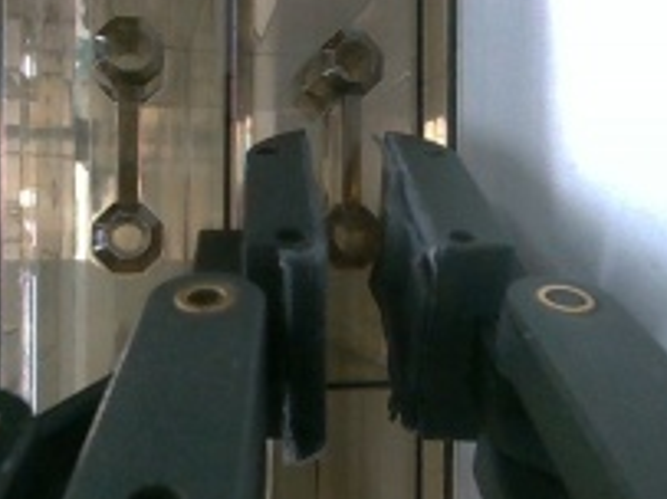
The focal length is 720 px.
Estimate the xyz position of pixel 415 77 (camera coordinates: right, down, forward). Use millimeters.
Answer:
(12, -25, 105)

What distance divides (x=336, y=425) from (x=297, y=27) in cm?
5.7

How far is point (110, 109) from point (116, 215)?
1.6cm

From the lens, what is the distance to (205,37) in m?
0.10

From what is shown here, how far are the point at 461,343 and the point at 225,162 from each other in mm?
45

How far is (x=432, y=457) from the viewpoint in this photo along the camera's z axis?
10.2cm

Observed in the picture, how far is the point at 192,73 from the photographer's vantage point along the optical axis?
0.343 feet

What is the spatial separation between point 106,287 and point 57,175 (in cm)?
1.7

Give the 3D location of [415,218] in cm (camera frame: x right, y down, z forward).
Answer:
(0.9, -0.4, 8.3)

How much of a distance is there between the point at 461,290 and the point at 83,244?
5.6cm

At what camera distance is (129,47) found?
0.311ft

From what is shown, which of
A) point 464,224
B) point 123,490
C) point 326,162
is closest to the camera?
point 123,490

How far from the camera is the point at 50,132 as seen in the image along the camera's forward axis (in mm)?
100

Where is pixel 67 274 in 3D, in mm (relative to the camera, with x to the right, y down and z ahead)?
(-38, 4, 100)

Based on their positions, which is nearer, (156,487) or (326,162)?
(156,487)

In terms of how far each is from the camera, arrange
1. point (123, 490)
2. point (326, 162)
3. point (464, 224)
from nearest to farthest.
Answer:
point (123, 490), point (464, 224), point (326, 162)

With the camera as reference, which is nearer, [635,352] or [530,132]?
[635,352]

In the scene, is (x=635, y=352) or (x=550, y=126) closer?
(x=635, y=352)

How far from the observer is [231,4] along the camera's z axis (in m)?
0.11

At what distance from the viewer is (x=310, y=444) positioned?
79 millimetres

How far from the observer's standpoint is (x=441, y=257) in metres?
0.07

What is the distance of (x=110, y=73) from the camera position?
97mm
